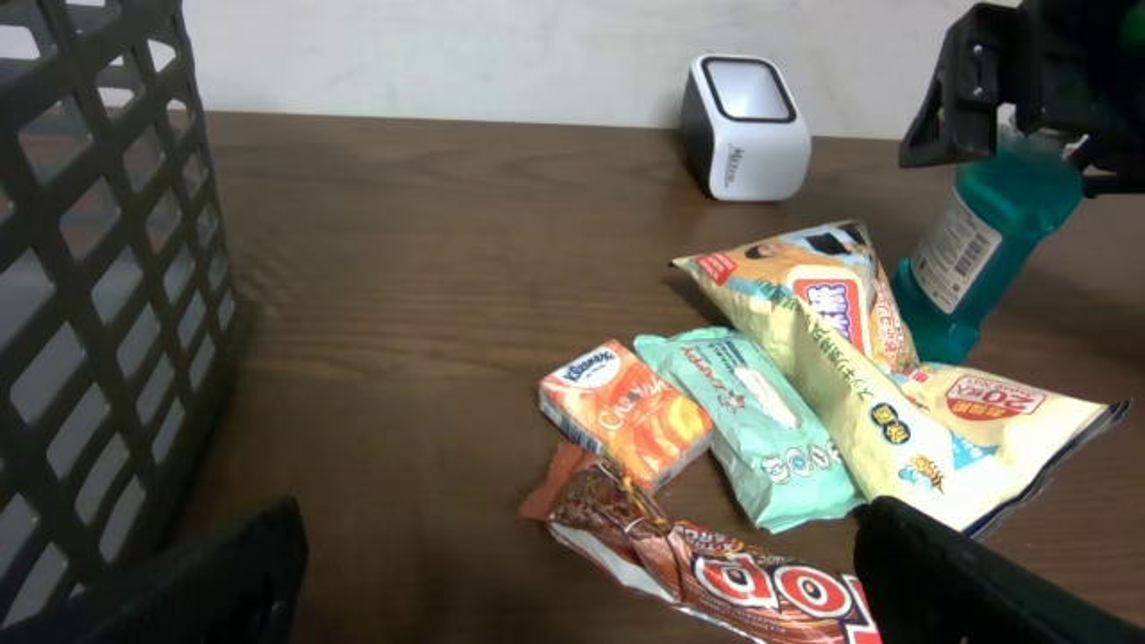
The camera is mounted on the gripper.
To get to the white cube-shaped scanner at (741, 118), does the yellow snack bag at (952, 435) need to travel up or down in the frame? Up
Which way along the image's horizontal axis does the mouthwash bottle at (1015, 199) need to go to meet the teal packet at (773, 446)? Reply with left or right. Left
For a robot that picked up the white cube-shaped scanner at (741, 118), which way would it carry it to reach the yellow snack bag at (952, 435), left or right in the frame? Right
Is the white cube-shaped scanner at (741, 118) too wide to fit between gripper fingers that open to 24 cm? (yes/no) No
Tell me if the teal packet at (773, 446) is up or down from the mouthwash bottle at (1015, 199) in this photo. Down
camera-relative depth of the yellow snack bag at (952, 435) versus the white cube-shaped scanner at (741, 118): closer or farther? Closer
